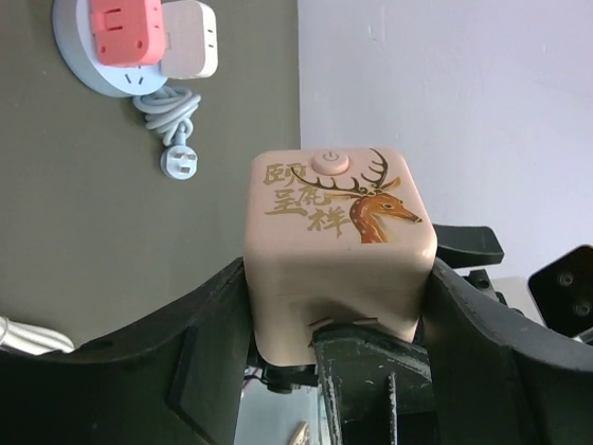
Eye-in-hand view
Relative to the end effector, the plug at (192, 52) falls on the left.
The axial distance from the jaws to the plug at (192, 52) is 26.4 centimeters.
